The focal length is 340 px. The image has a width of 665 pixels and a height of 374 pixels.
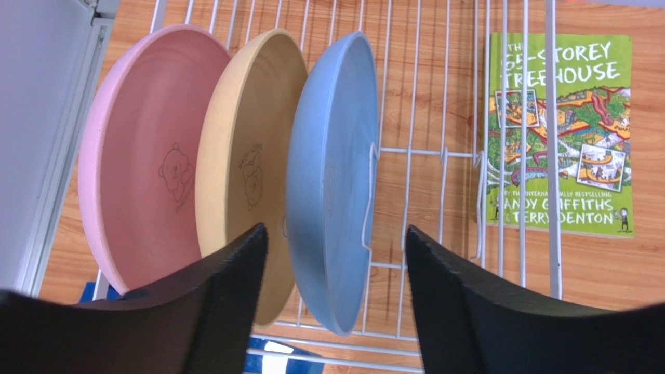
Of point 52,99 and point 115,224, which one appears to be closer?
point 115,224

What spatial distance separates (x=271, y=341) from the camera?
323 millimetres

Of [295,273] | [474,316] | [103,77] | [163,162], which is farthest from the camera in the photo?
[103,77]

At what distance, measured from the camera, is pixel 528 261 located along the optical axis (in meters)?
0.324

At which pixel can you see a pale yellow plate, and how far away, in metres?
(250, 156), 0.231 metres

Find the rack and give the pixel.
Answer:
(445,152)

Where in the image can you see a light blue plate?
[332,179]

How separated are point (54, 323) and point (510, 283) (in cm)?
8.9

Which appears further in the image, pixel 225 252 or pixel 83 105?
pixel 83 105

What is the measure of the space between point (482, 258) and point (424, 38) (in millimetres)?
243

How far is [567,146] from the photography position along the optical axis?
1.038ft

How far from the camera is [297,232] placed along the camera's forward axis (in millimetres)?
161

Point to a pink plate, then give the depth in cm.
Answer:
[148, 163], 21.3 cm

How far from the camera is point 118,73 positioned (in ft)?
0.533

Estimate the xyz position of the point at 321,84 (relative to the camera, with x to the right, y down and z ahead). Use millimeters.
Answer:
(-7, -51, 165)

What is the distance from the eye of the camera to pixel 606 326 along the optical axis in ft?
0.137

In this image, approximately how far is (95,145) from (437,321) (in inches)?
6.24

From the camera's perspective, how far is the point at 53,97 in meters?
0.402

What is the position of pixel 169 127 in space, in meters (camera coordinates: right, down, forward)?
(-0.114, -0.043, 0.229)

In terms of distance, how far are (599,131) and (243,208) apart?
33.1 cm

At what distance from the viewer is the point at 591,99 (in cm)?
32.2
